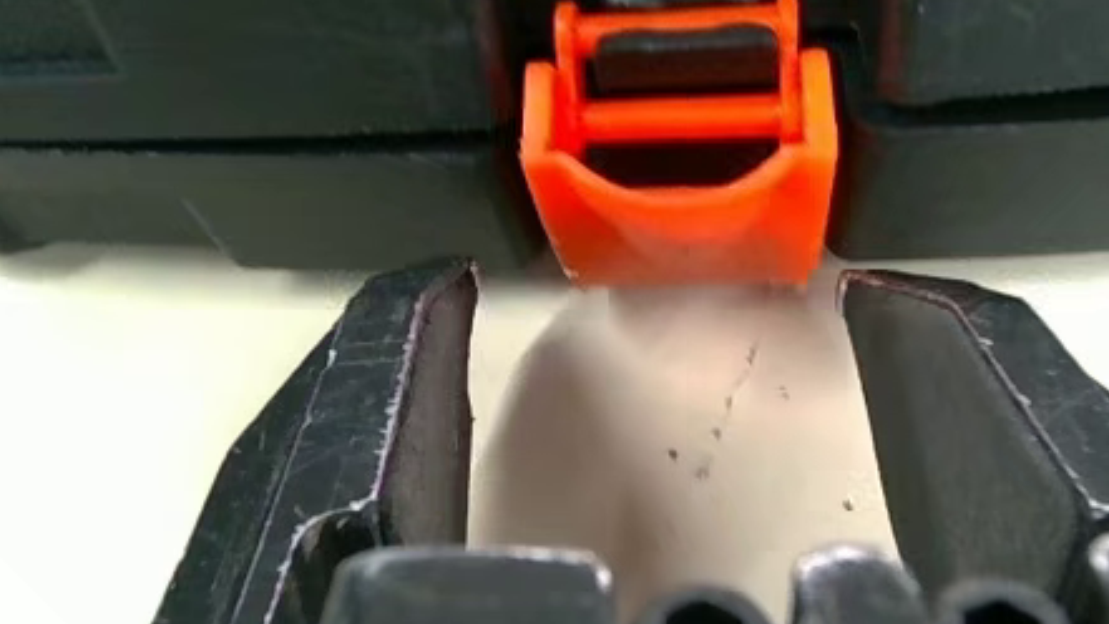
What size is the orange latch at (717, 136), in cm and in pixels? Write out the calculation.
True span ≈ 2.6 cm
Edge pixels: (521, 140), (835, 135)
Apparent span = sqrt((835 - 521)^2 + (140 - 135)^2) = 314 px
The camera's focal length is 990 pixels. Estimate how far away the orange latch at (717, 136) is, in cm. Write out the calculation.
Distance from the camera = focal length * true span / apparent span = 990 * 2.6 / 314 = 8.2 cm
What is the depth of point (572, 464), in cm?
11.5
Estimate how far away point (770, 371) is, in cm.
11.7
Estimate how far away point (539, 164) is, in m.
0.085
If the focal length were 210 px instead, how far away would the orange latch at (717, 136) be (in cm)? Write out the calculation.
Distance from the camera = focal length * true span / apparent span = 210 * 2.6 / 314 = 1.7 cm
